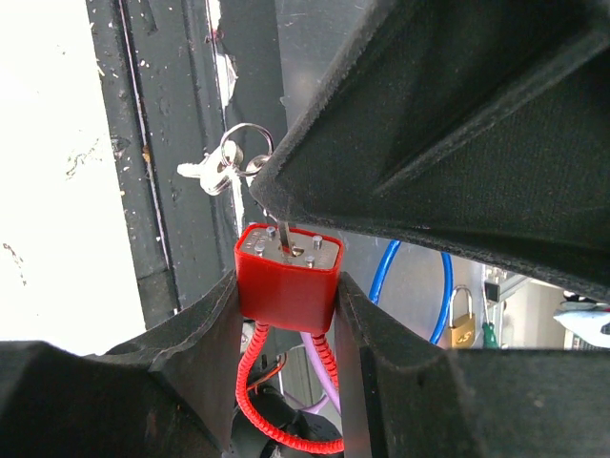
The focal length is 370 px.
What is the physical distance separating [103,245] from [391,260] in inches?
12.14

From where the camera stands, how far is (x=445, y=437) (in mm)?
36

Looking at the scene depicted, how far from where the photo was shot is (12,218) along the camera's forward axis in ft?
0.759

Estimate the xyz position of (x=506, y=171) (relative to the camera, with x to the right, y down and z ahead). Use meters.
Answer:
(0.035, -0.011, 0.064)

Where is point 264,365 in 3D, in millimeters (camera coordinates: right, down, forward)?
(-42, 130, 366)

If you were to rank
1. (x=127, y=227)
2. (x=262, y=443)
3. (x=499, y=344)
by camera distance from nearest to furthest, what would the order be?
(x=127, y=227)
(x=262, y=443)
(x=499, y=344)

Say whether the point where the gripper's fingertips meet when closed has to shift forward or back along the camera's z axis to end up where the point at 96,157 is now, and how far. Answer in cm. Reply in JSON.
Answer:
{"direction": "forward", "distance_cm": 10.6}

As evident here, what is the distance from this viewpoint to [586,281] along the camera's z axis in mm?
62

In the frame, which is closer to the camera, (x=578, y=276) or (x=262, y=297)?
(x=578, y=276)

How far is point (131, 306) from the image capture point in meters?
0.283

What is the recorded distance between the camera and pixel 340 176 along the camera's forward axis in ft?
0.273

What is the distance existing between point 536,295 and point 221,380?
6.596 feet

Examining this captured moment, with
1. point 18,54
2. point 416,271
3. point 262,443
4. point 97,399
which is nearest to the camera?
point 97,399

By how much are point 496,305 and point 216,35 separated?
618 millimetres

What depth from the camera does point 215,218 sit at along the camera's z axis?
0.318 m

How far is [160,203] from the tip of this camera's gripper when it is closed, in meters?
0.183

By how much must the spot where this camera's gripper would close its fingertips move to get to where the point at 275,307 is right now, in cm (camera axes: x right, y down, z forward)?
(-0.4, 0.6, -2.6)

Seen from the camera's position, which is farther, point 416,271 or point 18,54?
point 416,271

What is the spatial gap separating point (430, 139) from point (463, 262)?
0.562 meters

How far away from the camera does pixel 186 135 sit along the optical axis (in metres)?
0.292

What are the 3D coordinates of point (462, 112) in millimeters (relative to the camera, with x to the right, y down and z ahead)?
(26, -20, 62)

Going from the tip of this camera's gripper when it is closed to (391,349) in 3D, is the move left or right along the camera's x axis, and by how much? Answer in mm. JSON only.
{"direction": "right", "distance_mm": 23}

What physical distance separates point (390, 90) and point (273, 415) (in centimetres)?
33.2

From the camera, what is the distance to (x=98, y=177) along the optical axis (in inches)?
10.15

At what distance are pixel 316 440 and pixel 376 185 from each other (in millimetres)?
256

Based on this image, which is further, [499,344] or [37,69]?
[499,344]

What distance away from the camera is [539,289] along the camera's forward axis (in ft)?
5.680
